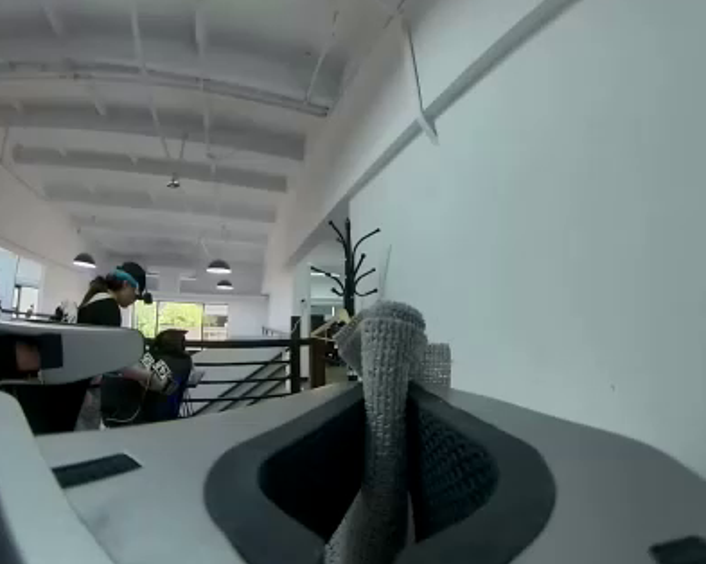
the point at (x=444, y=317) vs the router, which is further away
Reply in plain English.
I don't see a router.
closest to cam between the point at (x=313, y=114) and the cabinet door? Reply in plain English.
I can't find the cabinet door in this picture.
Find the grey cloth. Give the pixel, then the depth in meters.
(x=378, y=408), 0.09 m
